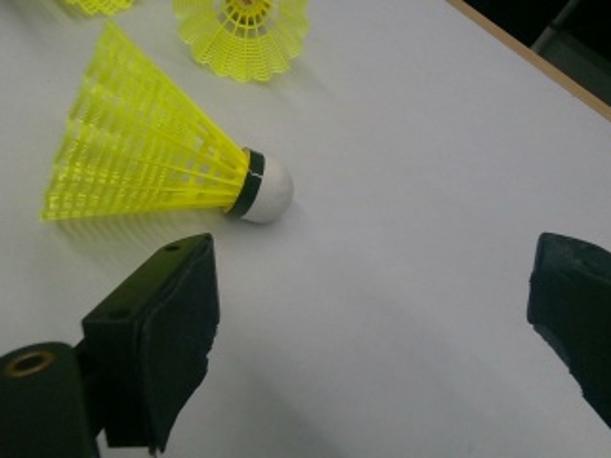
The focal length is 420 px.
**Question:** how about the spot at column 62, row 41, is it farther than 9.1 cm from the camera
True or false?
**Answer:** True

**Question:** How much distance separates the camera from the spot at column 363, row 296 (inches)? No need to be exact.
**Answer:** Around 7 in

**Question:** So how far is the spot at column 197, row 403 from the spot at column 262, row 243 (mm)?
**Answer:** Around 64 mm

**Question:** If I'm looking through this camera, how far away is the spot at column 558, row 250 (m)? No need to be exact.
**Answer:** Around 0.08 m

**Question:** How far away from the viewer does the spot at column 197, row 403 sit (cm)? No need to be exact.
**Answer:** Around 13 cm

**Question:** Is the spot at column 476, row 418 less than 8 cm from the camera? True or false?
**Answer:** False

